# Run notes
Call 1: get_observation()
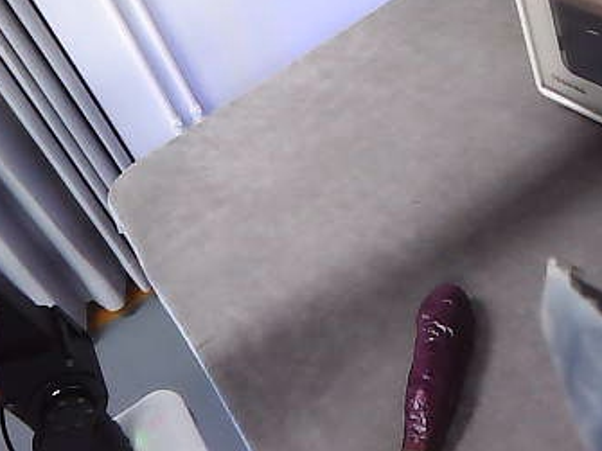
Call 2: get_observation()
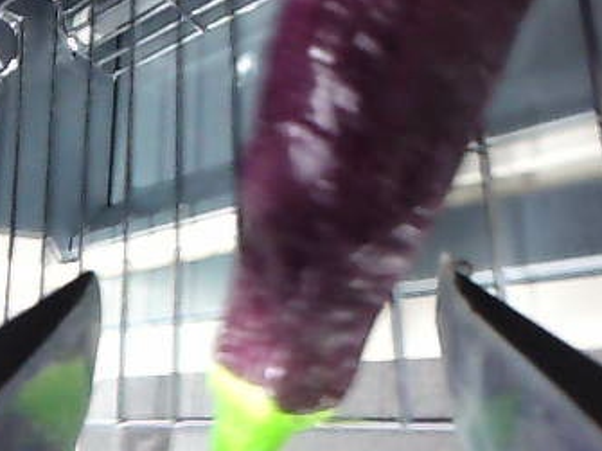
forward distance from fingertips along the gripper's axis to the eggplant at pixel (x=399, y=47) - 1.2 cm
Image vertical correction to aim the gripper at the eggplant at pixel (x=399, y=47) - up
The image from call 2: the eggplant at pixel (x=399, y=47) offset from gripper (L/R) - right: 2.0 cm
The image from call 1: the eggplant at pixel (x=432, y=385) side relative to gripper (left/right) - right
